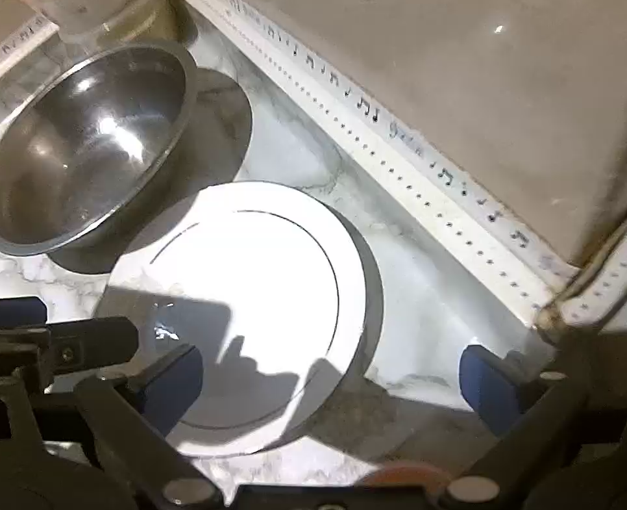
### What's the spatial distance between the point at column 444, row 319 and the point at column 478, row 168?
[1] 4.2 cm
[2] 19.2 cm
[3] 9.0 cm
3

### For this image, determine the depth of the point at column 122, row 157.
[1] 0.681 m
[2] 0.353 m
2

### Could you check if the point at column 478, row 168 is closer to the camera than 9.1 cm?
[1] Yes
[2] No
2

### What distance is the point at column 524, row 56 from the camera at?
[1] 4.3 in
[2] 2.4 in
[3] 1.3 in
1

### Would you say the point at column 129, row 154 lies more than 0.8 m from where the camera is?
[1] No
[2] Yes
1

